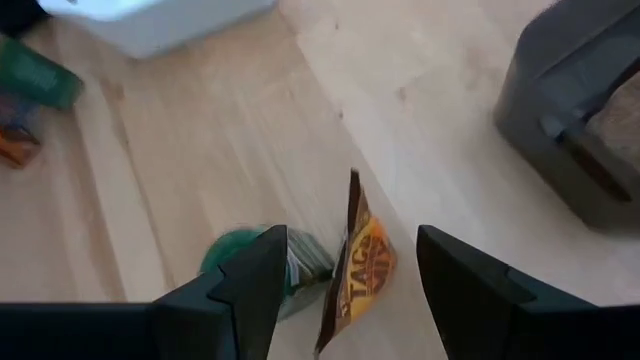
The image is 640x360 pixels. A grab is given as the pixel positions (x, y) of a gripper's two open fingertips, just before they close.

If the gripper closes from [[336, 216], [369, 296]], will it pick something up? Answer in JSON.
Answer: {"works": false, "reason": "slips"}

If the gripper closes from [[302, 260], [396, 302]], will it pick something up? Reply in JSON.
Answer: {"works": true}

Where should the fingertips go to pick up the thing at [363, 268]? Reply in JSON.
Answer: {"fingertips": [[313, 245], [394, 265]]}

